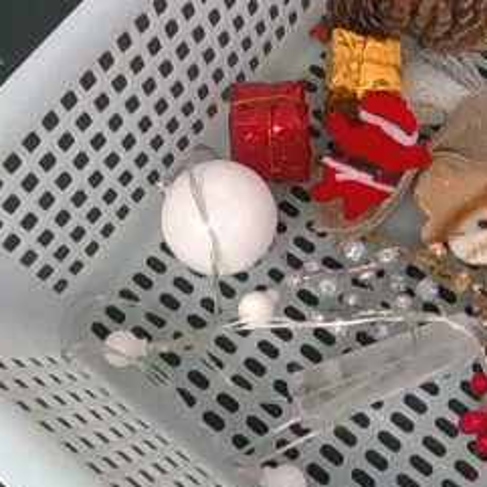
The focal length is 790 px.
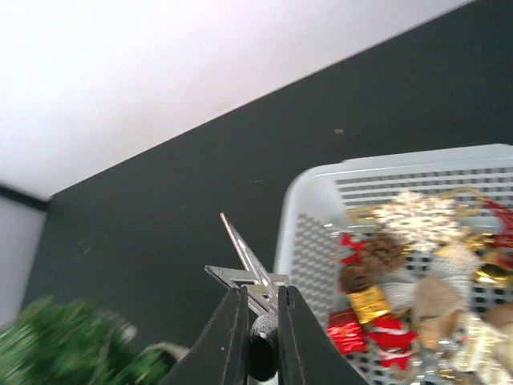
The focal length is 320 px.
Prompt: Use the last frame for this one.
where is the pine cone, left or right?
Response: Right.

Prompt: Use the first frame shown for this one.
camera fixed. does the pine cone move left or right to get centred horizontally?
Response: Left.

